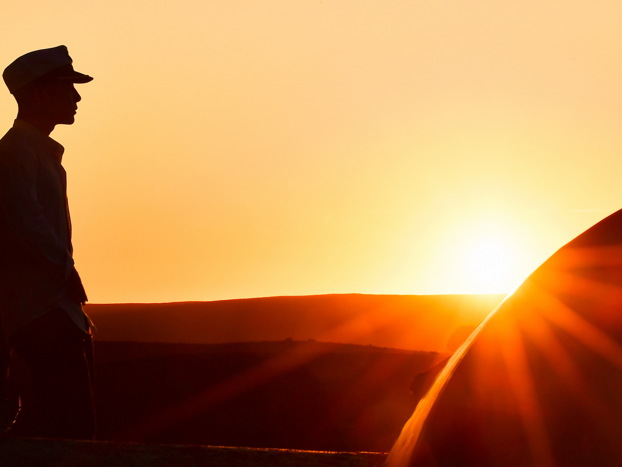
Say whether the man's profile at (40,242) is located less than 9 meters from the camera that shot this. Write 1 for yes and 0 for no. 1
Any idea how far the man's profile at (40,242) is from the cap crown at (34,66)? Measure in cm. Looks like 66.4 centimeters.
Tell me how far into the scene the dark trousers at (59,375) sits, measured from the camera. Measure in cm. About 362.2 centimeters.
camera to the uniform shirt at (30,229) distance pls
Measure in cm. 364.9 centimeters from the camera.
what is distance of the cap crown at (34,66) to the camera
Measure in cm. Roughly 398.5 centimeters from the viewpoint.
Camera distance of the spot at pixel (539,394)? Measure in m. The camera is 2.135 meters from the spot at pixel (539,394).
